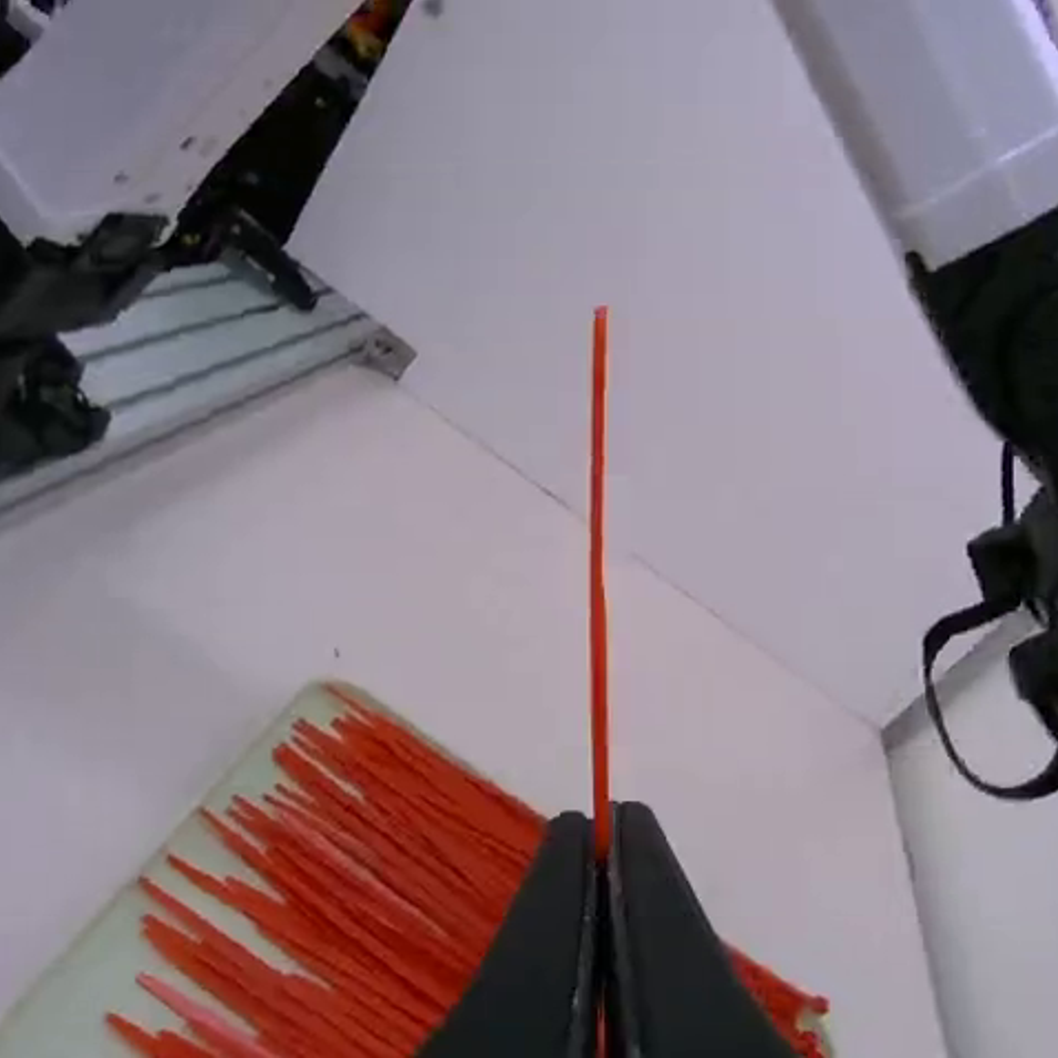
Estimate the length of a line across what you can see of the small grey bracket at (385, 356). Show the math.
True size ≈ 4.9 cm
Endpoints: (362, 338), (404, 370)
Size in the image = √((404 - 362)² + (370 - 338)²) = 53 px
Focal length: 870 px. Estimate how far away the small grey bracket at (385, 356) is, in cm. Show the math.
Depth = focal length × true size / size in the image = 870 × 4.9 / 53 = 80.4 cm
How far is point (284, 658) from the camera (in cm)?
49.1
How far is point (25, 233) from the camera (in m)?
0.301
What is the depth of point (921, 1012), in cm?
60.2
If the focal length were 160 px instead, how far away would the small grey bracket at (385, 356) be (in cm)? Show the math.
Depth = focal length × true size / size in the image = 160 × 4.9 / 53 = 14.8 cm
